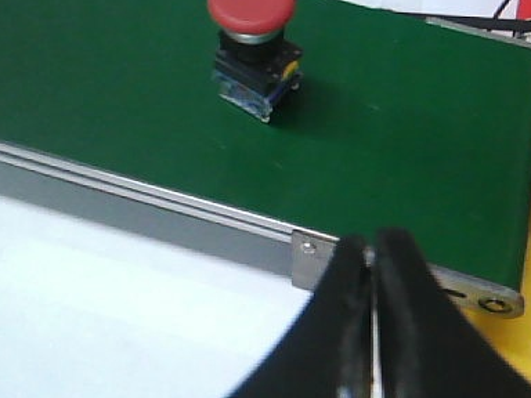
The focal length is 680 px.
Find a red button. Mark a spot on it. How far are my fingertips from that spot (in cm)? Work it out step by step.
Where the fingertips would meet: pixel (383, 286), depth ≈ 11.7 cm
Red button: pixel (249, 2), depth ≈ 29.9 cm
Forward = object depth − fingertip depth = 29.9 − 11.7 = 18.2 cm
Right of the fingertips ≈ -5.4 cm
Down from the fingertips ≈ -7.5 cm
Total distance = √(forward² + right² + down²) = √(18.2² + (-5.4)² + (-7.5)²) = 20.4 cm
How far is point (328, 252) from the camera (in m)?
0.33
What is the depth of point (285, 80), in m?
0.34
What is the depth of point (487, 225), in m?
0.33
